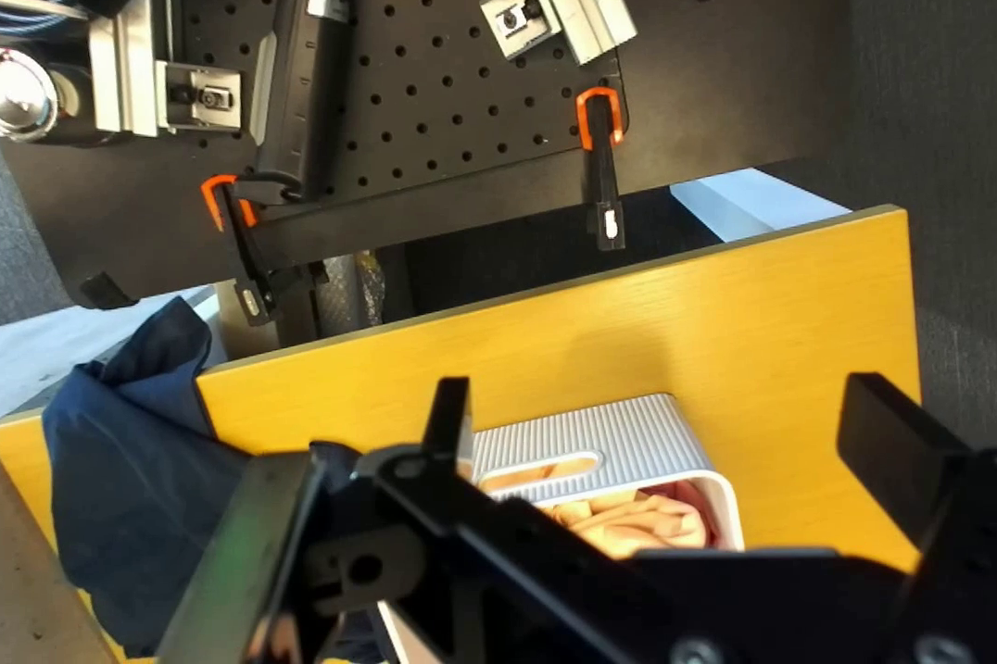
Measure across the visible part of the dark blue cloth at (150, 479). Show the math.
Physical size ≈ 20.0 cm
Edge pixels: (51, 509), (242, 453)
Size in pixels = sqrt((242 - 51)^2 + (509 - 453)^2) = 199 px
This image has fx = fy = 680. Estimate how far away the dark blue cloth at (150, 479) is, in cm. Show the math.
Depth = focal length * physical size / size in pixels = 680 * 20.0 / 199 = 68.3 cm
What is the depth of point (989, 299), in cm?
148.4
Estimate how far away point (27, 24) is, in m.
0.437
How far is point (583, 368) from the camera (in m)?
0.630
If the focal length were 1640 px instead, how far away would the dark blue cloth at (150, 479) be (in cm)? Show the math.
Depth = focal length * physical size / size in pixels = 1640 * 20.0 / 199 = 164.8 cm
